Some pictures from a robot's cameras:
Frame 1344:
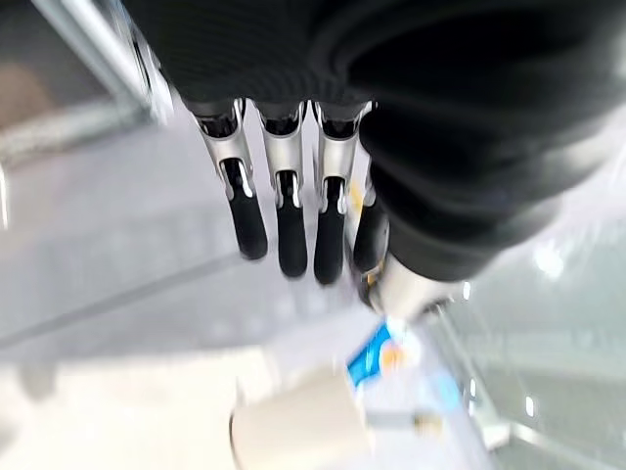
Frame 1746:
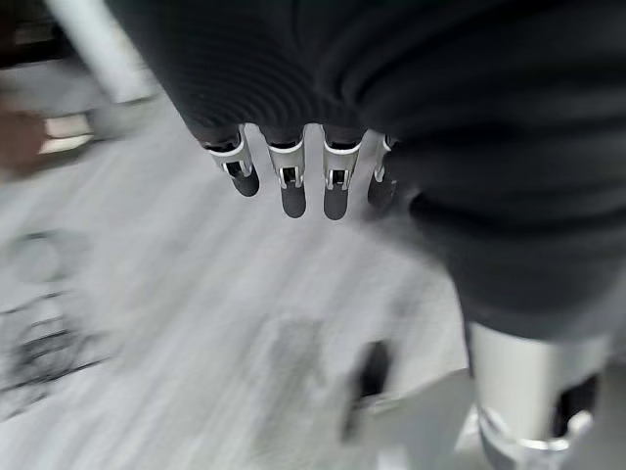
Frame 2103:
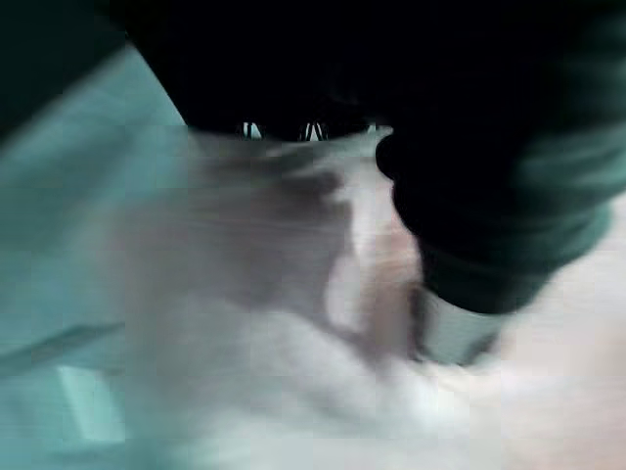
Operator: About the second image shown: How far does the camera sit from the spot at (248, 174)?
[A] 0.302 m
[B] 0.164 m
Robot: [B]
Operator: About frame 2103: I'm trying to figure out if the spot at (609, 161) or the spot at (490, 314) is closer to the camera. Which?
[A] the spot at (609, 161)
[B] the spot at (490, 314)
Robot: [A]
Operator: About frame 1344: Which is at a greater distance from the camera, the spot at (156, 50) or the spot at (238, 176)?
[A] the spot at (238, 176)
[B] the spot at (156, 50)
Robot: [A]
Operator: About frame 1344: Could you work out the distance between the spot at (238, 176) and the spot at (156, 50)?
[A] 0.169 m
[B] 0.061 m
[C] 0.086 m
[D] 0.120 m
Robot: [B]
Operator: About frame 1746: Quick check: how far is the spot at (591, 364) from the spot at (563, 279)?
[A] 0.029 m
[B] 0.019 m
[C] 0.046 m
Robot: [A]
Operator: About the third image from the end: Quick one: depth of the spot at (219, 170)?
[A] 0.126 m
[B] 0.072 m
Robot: [A]
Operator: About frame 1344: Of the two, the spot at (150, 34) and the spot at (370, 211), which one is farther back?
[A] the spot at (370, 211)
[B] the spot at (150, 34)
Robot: [A]
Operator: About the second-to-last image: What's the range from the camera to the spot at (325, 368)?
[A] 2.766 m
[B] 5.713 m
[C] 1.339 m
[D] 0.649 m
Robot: [D]
